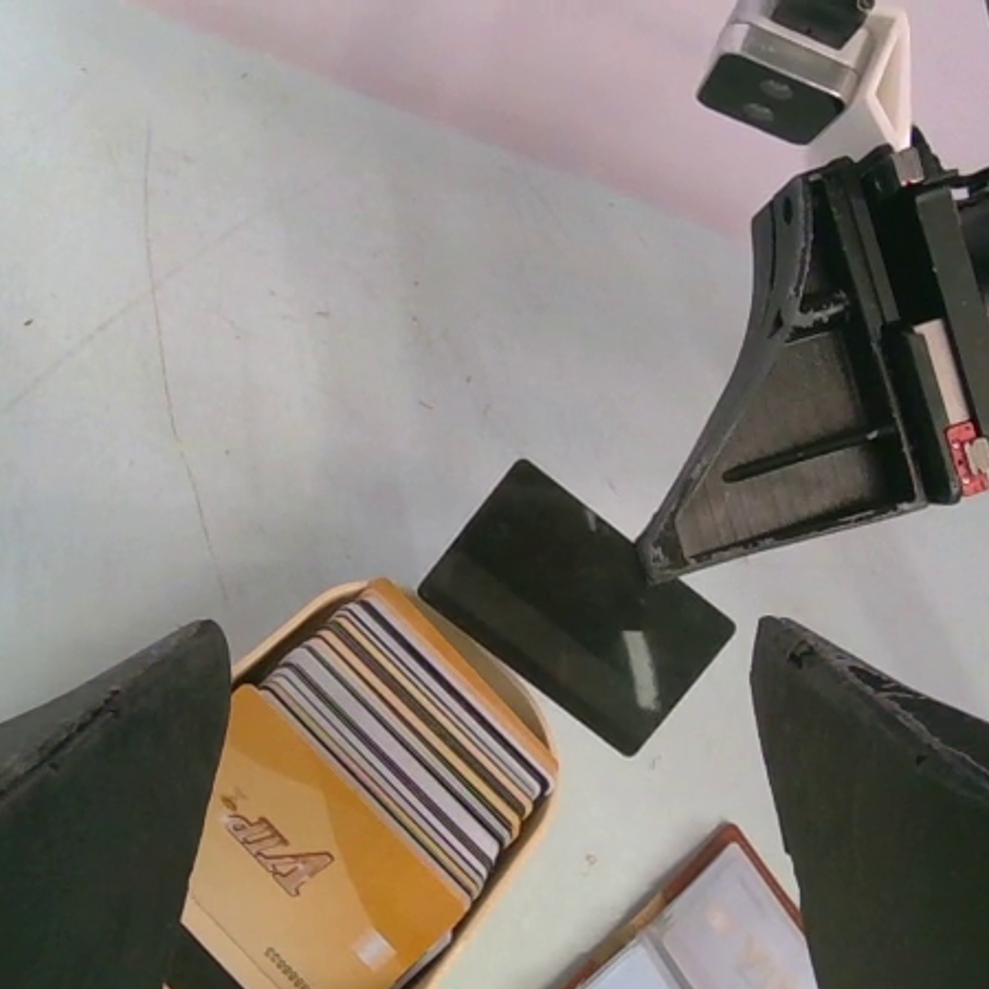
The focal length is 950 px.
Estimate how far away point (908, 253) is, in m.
0.258
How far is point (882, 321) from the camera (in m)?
0.261
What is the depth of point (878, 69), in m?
0.263
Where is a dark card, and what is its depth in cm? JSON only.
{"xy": [614, 638], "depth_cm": 28.9}
